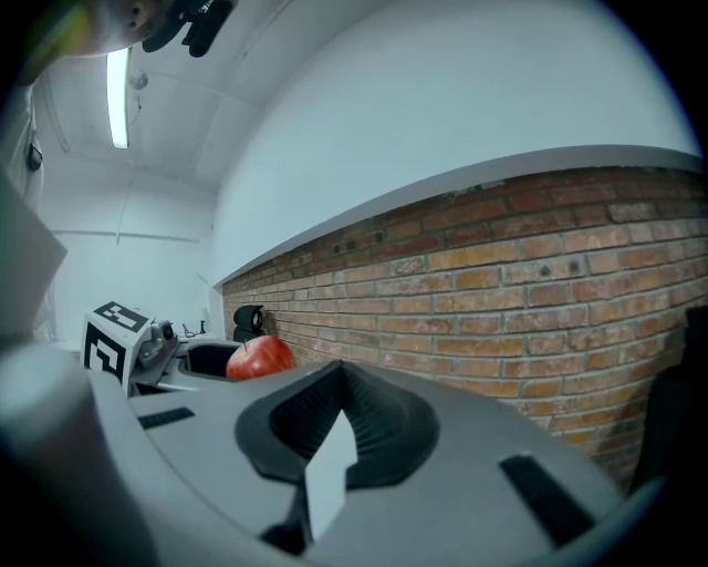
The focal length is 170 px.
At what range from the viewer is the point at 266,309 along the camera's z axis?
100.7 cm

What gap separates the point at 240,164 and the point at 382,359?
1.839m

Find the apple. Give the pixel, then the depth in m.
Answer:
[260, 358], 0.144 m

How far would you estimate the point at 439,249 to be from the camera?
16.44 inches

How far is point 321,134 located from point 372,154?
0.975 ft

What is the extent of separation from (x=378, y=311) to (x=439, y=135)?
1.639ft

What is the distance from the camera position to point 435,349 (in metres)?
0.416

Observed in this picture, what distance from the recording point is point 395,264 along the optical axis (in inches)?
19.52

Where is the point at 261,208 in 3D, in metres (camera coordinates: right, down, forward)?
(-0.480, -0.377, 0.763)

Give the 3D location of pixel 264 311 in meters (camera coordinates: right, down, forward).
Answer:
(-0.588, 0.199, 1.017)

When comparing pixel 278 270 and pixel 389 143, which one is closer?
pixel 389 143

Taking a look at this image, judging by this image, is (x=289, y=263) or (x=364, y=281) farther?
(x=289, y=263)

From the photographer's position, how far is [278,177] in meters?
0.669

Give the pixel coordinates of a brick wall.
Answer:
(531,299)

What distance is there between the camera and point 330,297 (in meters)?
0.659

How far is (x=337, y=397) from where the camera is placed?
9.7 cm

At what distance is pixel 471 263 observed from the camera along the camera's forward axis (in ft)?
1.207

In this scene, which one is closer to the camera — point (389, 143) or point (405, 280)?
point (389, 143)

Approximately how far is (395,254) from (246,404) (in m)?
0.494
